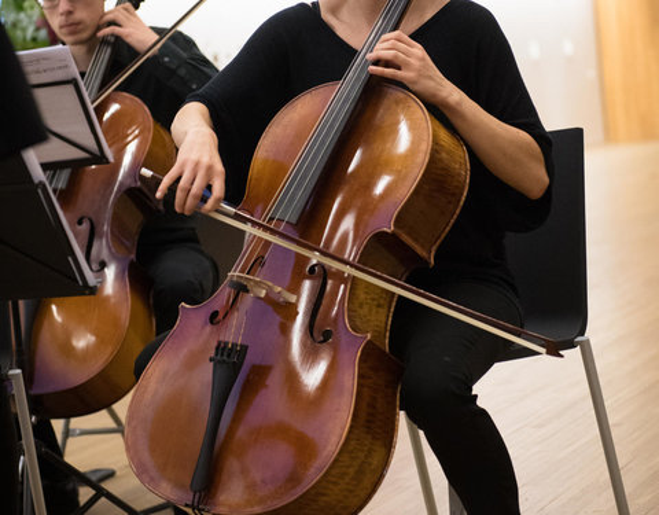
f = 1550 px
From the camera's point of view, is the chair backrest at (556, 254) or the bow stick at (379, 280) farther away? Answer in JSON. Answer: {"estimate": "chair backrest"}
How far away from the viewer does the cello bridge at (260, 287) sit? I need it in m. Answer in JSON. Answer: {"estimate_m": 2.48}
What's the spatial distance between the cello body at (109, 246) and the cello bridge at (260, 287)? I need it in m. Answer in JSON. Answer: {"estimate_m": 0.69}
Range to the cello body at (109, 246)? I need it in m. Answer in JSON. Answer: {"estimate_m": 3.08}
I want to know how far the chair backrest at (556, 254) is from the bow stick at (379, 280). I need it in m. Answer in JSON. Answer: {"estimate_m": 0.67}
closest to cam between the point at (338, 422) and the point at (116, 46)? Answer in JSON. Answer: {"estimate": "point at (338, 422)"}
Distance from camera: which is greater, the point at (245, 92) or the point at (499, 398)? Answer in JSON. Answer: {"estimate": "point at (499, 398)"}
Q: distance between the point at (116, 46) and the point at (499, 398)? I need it in m. Answer in JSON. Answer: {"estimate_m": 1.32}
